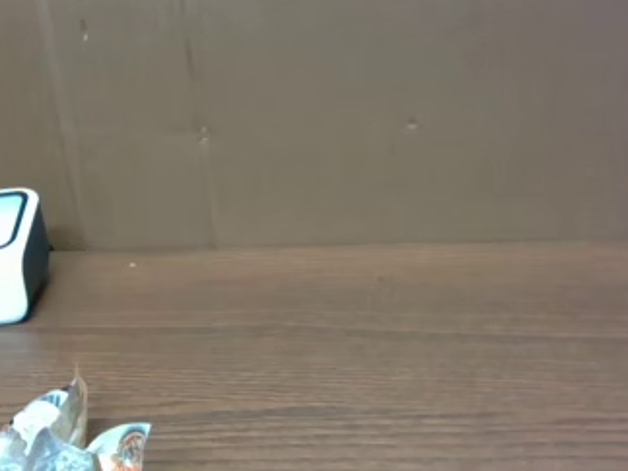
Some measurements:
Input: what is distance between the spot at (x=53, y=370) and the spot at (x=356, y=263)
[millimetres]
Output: 285 mm
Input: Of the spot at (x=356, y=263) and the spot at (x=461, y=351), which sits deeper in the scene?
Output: the spot at (x=356, y=263)
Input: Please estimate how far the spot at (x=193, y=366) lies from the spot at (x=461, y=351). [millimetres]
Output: 188 mm
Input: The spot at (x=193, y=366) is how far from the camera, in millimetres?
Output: 446 mm
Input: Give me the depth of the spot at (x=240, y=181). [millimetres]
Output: 619 mm
